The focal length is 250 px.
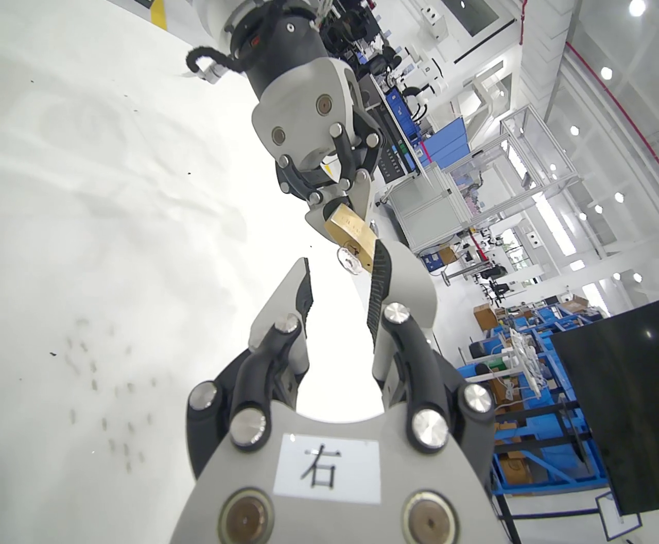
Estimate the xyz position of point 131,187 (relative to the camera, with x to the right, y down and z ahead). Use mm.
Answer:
(-219, -83, 255)

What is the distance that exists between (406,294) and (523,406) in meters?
3.143

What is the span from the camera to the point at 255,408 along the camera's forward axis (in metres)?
0.064

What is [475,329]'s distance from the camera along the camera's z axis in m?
4.601

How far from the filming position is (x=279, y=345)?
3.17 inches

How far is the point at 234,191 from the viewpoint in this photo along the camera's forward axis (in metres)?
0.372

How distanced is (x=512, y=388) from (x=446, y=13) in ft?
22.647

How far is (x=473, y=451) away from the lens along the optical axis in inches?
2.24

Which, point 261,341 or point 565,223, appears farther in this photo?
point 565,223

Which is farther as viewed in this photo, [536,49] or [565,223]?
[565,223]

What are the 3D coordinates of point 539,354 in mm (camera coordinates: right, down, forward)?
(2712, 1187, 3122)

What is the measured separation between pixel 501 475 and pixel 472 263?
11.260 feet

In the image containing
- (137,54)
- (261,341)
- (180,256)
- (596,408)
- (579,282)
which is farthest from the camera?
(579,282)

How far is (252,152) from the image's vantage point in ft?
1.470

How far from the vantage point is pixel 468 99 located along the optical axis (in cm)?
503.0

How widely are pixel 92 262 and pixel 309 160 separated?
0.210 m

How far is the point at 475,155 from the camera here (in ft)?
9.856

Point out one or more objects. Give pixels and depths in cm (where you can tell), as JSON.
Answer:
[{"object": "silver key", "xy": [352, 262]}, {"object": "lock", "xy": [352, 230], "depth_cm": 15.9}]
